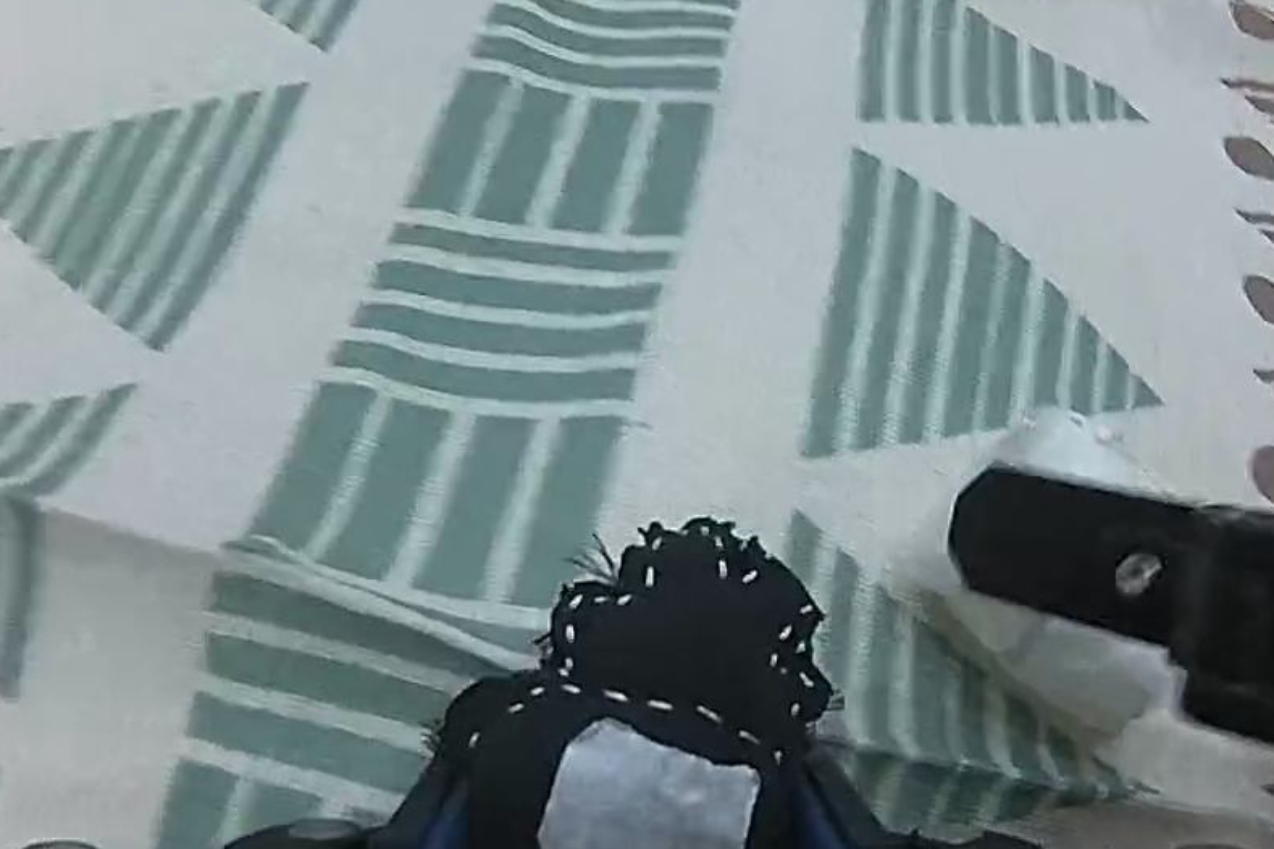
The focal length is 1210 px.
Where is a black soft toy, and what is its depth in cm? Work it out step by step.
Location: (672, 681)
Endpoints: (460, 771), (791, 804)
Size in the image = sqrt((791 - 460)**2 + (804 - 771)**2) = 333 px
True size ~ 3.8 cm
Depth = focal length * true size / size in the image = 1210 * 3.8 / 333 = 13.8 cm
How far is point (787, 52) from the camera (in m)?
0.25
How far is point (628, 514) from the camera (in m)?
0.19
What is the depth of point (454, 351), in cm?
20.9
